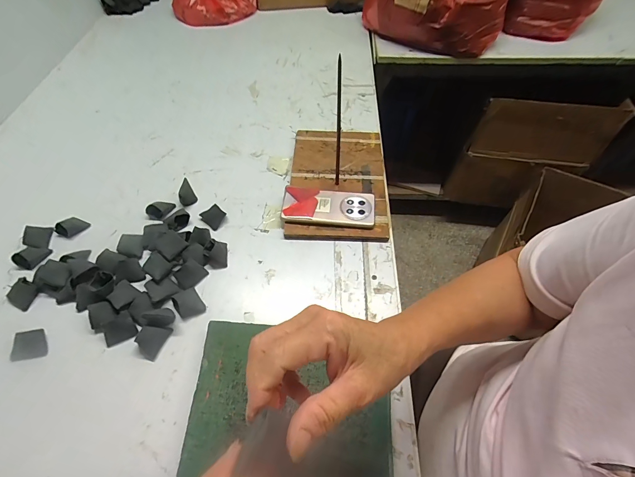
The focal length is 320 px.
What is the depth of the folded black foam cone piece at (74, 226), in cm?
54.5
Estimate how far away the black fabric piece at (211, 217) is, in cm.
55.5
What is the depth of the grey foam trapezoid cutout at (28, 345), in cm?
43.7
